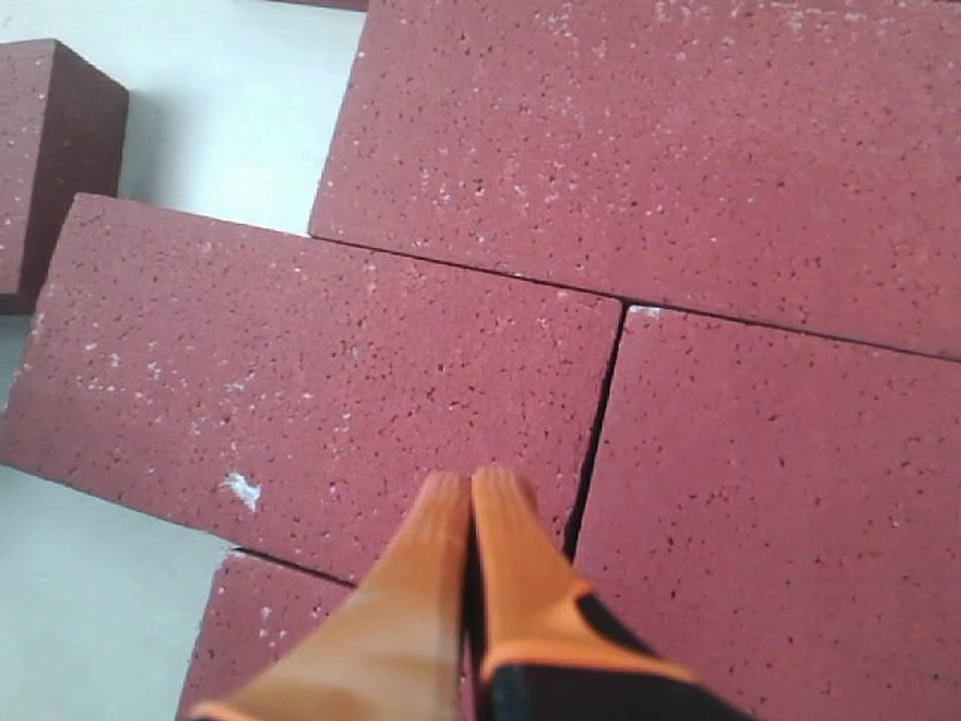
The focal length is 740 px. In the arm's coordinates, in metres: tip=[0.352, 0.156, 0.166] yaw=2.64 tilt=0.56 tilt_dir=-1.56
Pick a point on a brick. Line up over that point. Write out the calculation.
Brick: pixel (769, 532)
Spot straight below the gripper: (585, 472)
Error right in the picture ≈ 0.057 m
Error up in the picture ≈ -0.017 m
Picture right, in the arm's axes = (cos(yaw), sin(yaw)) = (cos(2.64), sin(2.64)) = (-0.877, 0.481)
Picture up, in the arm's axes = (-sin(yaw), cos(yaw)) = (-0.481, -0.877)
Move = error right × picture right + error up × picture up = 0.057 × (-0.877, 0.481) + (-0.017) × (-0.481, -0.877) = (-0.042, 0.042) m
New position = tip + move = (0.352, 0.156) + (-0.042, 0.042) = (0.310, 0.198) m
Length of the move = √((-0.042)² + 0.042²) = 0.059 m
Lined up before the move (within 0.02 m)? 0.059 ≥ 0.02, so no
